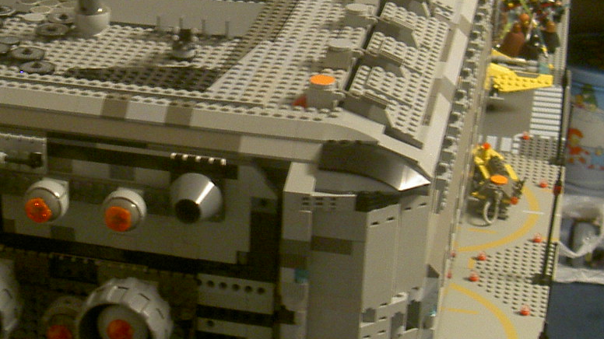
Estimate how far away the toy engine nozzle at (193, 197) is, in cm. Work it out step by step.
Edge pixels: (170, 197), (222, 197)
Actual size ≈ 3.1 cm
Size in pixels = 222 - 170 = 52 px
Focal length ≈ 1400 px
Distance from the camera = focal length × actual size / size in pixels = 1400 × 3.1 / 52 = 83.5 cm
